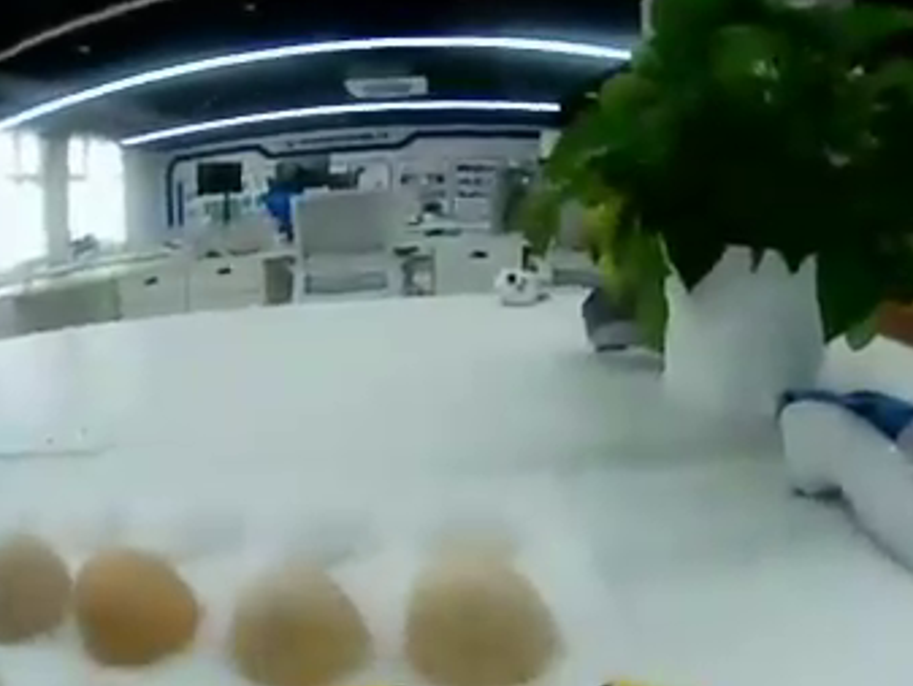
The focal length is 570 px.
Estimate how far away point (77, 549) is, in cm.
21.6
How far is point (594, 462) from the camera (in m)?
0.320
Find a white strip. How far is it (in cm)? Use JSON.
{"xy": [342, 44], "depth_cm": 373.6}
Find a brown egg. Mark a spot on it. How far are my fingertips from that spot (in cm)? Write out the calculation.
Where the fingertips would meet: at (550, 656), depth ≈ 12.8 cm
Brown egg: at (480, 627), depth ≈ 13.2 cm
Forward = object depth - fingertip depth = 13.2 - 12.8 = 0.4 cm
Right of the fingertips ≈ -1.7 cm
Down from the fingertips ≈ -0.6 cm
Distance = √(forward² + right² + down²) = √(0.4² + (-1.7)² + (-0.6)²) = 1.8 cm
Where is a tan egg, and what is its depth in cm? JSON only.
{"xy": [299, 635], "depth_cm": 12.7}
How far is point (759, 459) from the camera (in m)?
0.321
